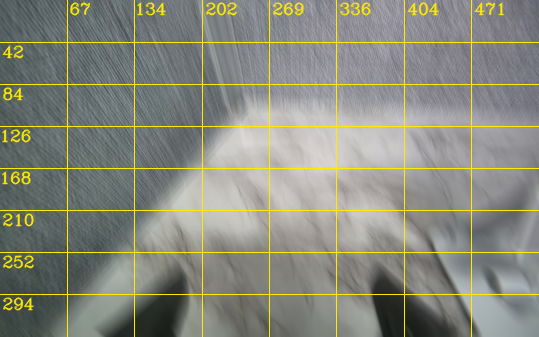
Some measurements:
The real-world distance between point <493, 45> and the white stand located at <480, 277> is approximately 370 millimetres.
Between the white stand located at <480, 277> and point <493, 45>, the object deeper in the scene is point <493, 45>.
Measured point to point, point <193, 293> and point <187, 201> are 111 millimetres apart.
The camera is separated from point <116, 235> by 273 millimetres.
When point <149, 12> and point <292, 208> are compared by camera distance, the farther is point <149, 12>.
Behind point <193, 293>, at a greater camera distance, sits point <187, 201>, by 77 millimetres.
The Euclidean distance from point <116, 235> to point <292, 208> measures 260 millimetres.
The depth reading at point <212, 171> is 290 millimetres.
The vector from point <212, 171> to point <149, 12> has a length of 243 millimetres.
